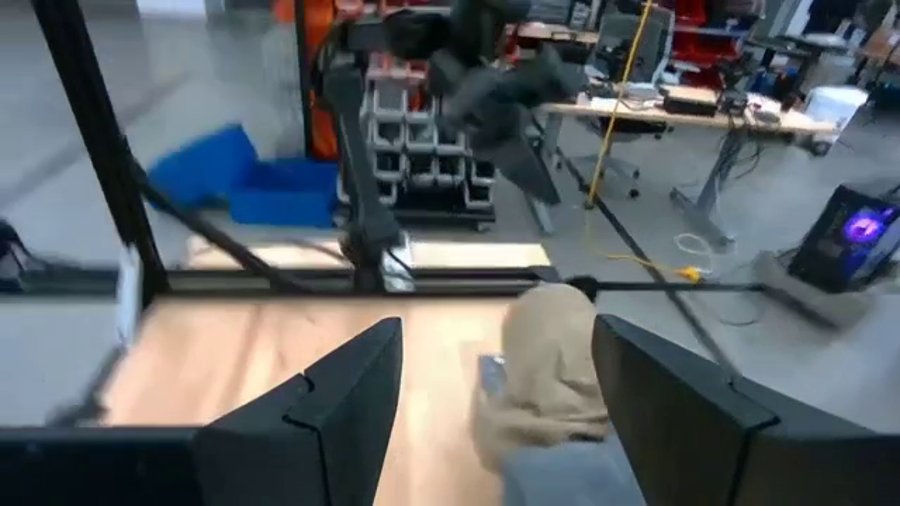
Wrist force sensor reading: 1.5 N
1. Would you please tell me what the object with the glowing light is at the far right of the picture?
It looks like a black computer case with a purple light.
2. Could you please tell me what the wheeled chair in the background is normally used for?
Sitting on
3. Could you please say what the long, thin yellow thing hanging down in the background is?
A yellow cable or cord
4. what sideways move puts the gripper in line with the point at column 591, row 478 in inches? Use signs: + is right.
+3.7
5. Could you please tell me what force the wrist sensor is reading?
1.5 N
